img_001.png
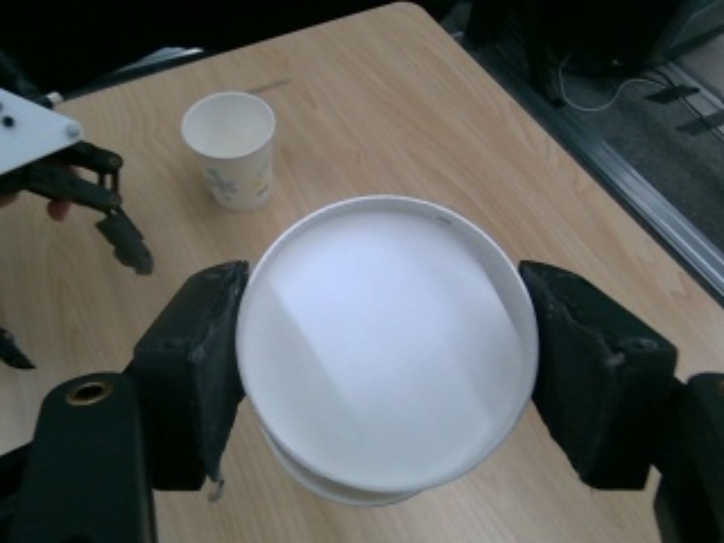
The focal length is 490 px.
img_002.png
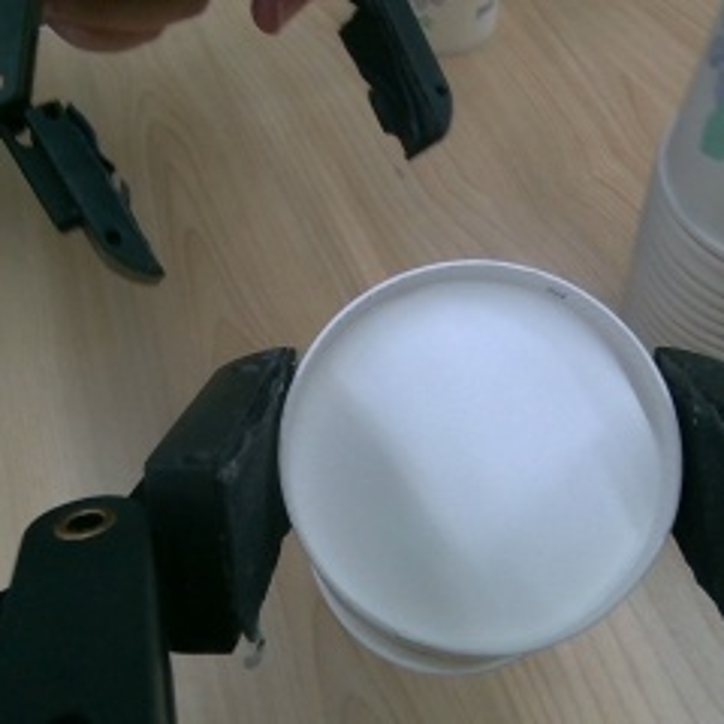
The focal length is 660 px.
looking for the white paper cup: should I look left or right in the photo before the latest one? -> left
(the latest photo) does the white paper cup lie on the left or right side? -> right
